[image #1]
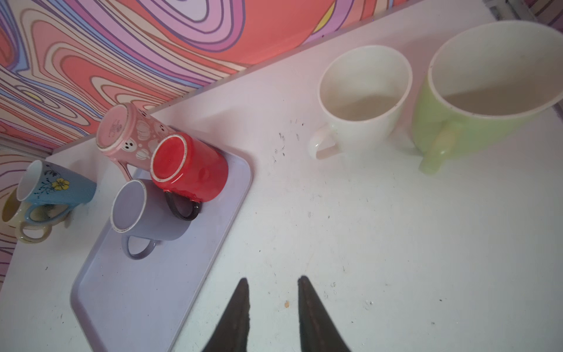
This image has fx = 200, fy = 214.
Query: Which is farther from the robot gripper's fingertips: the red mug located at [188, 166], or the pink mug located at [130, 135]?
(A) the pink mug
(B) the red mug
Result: (A) the pink mug
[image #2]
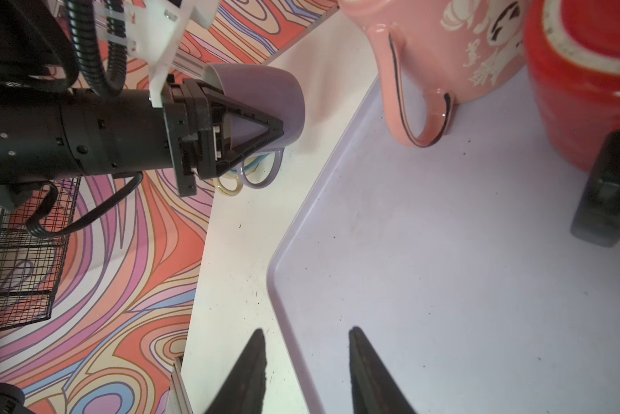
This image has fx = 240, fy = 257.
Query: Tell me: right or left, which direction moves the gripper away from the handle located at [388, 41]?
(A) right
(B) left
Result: (B) left
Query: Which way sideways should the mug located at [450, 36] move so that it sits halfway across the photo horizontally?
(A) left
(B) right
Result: (A) left
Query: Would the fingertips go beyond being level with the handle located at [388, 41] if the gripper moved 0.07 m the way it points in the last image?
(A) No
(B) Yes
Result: (A) No
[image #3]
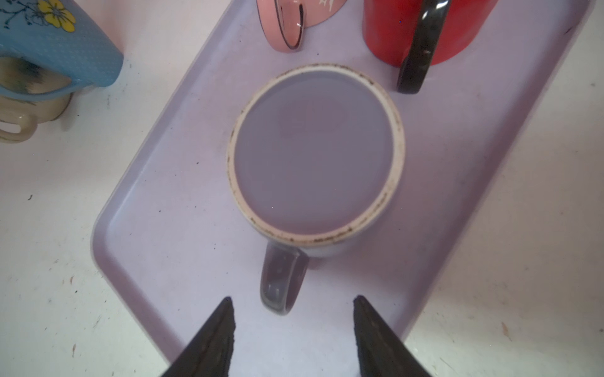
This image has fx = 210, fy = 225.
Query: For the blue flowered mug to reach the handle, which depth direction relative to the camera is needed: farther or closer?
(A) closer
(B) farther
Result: (A) closer
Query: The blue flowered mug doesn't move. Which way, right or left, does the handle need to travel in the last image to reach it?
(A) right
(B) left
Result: (B) left
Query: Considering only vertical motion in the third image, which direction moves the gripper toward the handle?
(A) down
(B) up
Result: (B) up
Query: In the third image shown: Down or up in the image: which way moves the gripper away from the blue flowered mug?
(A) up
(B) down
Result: (B) down
